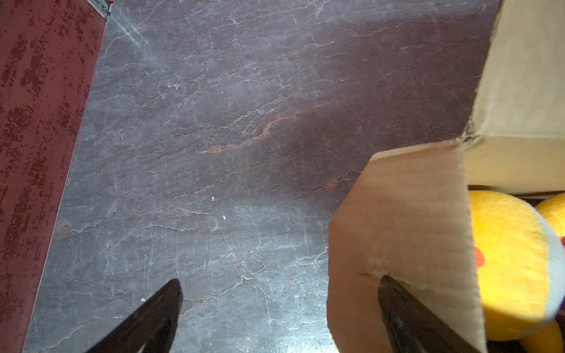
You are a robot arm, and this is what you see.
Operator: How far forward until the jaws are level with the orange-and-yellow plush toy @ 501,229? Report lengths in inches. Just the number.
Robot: 1.7
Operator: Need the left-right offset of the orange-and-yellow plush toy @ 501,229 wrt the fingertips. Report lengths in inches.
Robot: right: 6.1
